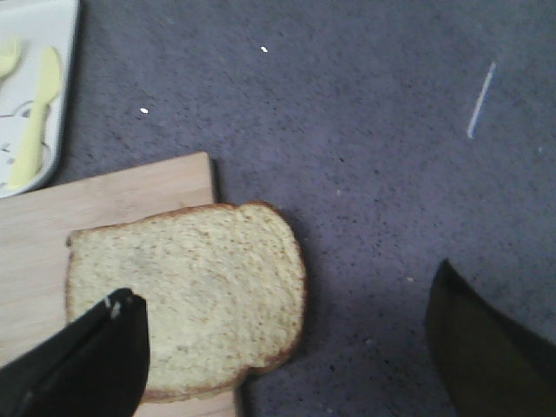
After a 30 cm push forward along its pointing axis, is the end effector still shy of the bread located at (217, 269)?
No

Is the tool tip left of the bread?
No

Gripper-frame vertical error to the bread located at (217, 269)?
5.9 cm down

